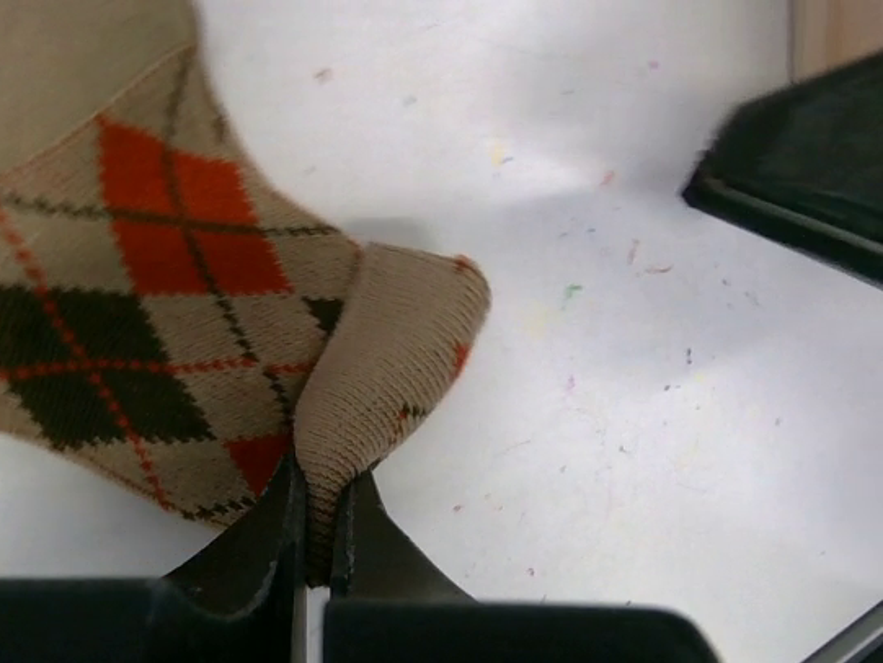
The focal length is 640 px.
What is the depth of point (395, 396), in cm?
13.9
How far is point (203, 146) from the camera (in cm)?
14.1
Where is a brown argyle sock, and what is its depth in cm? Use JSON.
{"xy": [116, 301], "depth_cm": 13.5}
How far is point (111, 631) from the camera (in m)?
0.032
